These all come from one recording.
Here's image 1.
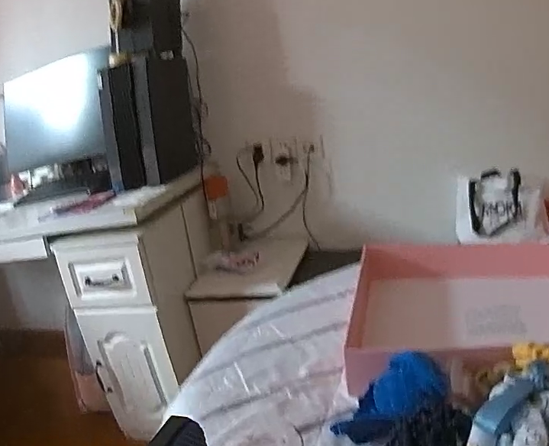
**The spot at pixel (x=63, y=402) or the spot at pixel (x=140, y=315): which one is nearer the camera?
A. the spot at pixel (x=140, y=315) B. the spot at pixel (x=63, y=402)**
A

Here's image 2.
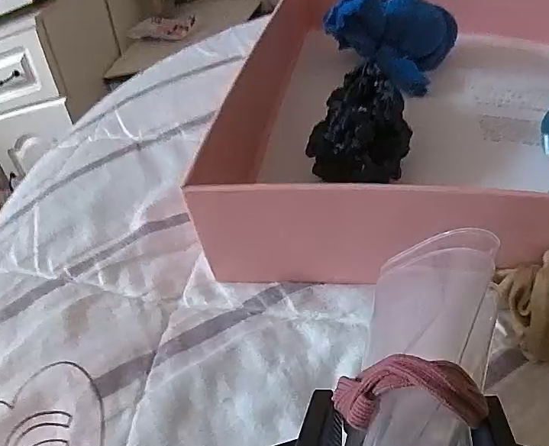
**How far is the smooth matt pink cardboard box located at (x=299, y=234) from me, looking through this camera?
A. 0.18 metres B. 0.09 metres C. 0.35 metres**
A

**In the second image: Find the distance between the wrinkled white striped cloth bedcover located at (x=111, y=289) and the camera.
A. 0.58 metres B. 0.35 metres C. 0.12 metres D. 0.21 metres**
D

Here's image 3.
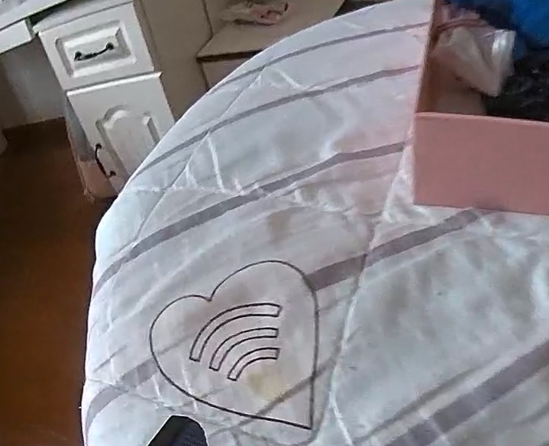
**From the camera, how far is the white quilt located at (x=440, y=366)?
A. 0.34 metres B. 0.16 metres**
B

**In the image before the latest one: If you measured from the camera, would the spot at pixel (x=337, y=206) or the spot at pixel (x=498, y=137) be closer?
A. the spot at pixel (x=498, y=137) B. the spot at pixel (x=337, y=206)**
B

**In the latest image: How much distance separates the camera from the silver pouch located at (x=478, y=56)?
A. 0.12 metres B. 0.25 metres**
B

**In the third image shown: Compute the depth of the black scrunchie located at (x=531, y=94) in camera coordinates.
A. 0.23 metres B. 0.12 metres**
A

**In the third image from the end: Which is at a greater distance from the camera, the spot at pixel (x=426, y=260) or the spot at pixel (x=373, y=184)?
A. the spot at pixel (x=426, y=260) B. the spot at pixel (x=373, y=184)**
B

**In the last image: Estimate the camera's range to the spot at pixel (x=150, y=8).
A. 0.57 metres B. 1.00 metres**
B

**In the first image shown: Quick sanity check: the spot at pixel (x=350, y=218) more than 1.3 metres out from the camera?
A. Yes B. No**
A

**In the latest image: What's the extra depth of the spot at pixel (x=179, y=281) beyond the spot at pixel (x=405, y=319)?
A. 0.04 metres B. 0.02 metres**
A

